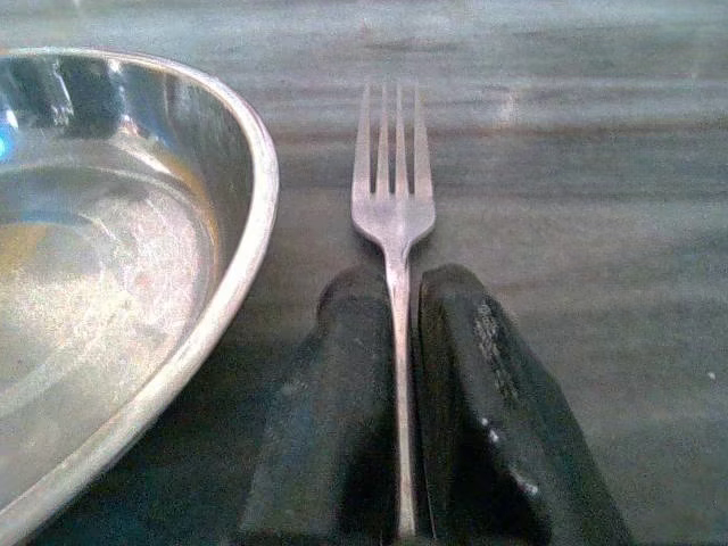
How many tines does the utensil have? Four tines
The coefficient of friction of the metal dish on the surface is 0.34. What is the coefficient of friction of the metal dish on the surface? It is 0.34.
Camera-to-fork at column 394, row 216 range, in cm? Roughly is fine. Just the number. 13
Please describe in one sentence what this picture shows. Two black gripper fingers are positioned on either side of a metal fork on a grey, streaked surface, with part of a shiny metal dish at the left.
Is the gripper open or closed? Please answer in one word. Closed
Need to know the nearer one: the plate at column 102, row 263 or the spot at column 373, row 64. plate at column 102, row 263
I'd like the distance from the camera to the spot at column 3, row 239. Measure in cm. Roughly is fine. Just the number. 14
Tell me the distance between the camera and the spot at column 97, row 69. Measure in cm. Roughly is fine. Just the number. 14
